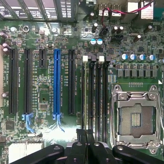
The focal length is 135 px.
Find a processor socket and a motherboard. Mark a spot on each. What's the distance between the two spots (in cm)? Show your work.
Processor socket: at (137, 117), depth ≈ 19.9 cm
Motherboard: at (48, 85), depth ≈ 19.6 cm
Difference across the image ≈ 14.0 cm
Depth difference = 19.9 - 19.6 = 0.3 cm
Distance = sqrt(difference across the image^2 + depth difference^2) = sqrt(14.0^2 + 0.3^2) = 14.0 cm
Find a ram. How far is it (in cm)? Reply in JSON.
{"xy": [84, 115], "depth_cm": 19.1}
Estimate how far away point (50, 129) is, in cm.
19.5
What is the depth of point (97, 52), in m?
0.200
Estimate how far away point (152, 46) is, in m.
0.205
